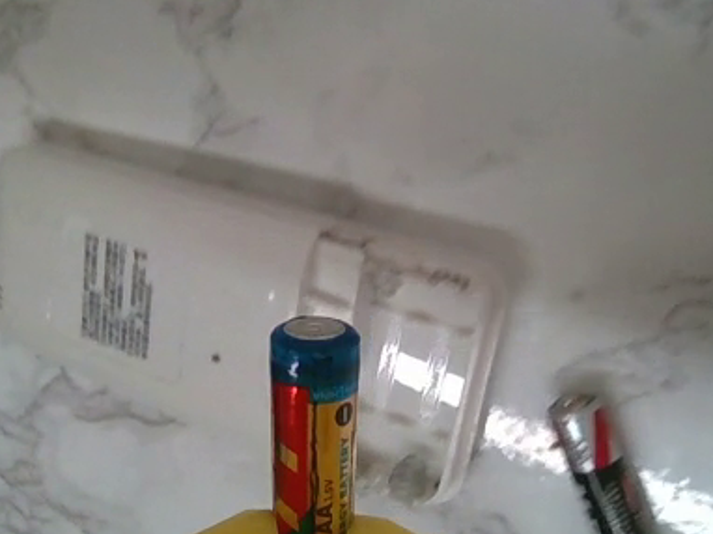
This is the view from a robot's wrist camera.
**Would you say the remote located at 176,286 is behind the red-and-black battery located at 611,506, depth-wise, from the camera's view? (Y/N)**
Y

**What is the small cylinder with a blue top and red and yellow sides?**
A battery

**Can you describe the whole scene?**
A white device, which looks like a remote control, lies with its empty battery compartment open on a white surface with grey veins. A blue, red and yellow battery is held upright in yellow gripper tips in front of it. Another battery, black, red and silver, lies to the right.

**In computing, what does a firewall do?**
It monitors network traffic and blocks connections that its rules do not allow.

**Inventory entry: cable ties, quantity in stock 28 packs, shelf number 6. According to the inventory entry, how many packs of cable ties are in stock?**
28 packs

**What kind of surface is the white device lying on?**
A white marble-patterned surface

